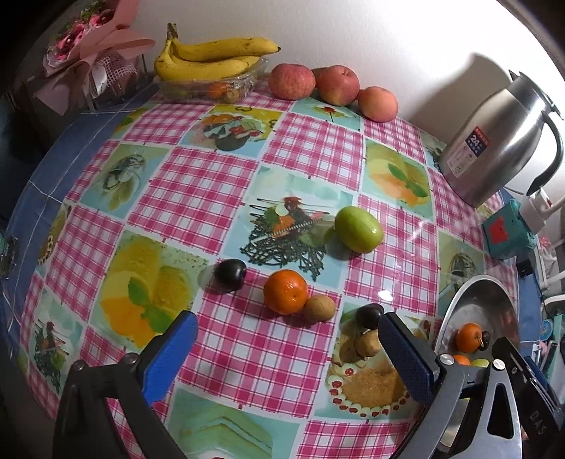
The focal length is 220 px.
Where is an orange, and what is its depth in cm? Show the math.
Position in the image: (285, 290)
Edge pixels: (275, 312), (296, 272)
Size in the image = sqrt((296 - 275)**2 + (312 - 272)**2) = 45 px
Physical size ~ 3.5 cm
Depth = focal length * physical size / size in the image = 220 * 3.5 / 45 = 17.1 cm
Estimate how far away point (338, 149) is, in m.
0.260
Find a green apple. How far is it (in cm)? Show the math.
Position in the image: (357, 228)
Edge pixels: (339, 210), (375, 246)
Size in the image = sqrt((375 - 339)**2 + (246 - 210)**2) = 51 px
Physical size ~ 4.7 cm
Depth = focal length * physical size / size in the image = 220 * 4.7 / 51 = 20.3 cm
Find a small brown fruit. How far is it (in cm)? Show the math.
Position in the image: (318, 306)
Edge pixels: (303, 310), (335, 305)
Size in the image = sqrt((335 - 303)**2 + (310 - 305)**2) = 32 px
Physical size ~ 2.6 cm
Depth = focal length * physical size / size in the image = 220 * 2.6 / 32 = 17.9 cm
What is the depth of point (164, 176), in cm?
22.2
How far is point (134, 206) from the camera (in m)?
0.203
